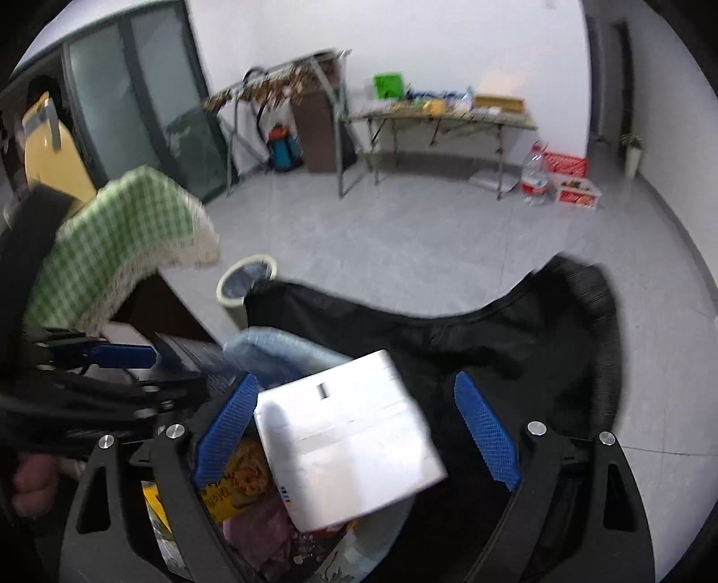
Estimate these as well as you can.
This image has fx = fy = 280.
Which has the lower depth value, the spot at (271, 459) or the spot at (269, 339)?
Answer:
the spot at (271, 459)
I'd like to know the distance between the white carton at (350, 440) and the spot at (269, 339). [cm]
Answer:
16.0 cm
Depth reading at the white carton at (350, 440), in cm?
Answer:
11.4 cm
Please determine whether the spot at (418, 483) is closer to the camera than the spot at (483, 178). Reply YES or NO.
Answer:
YES
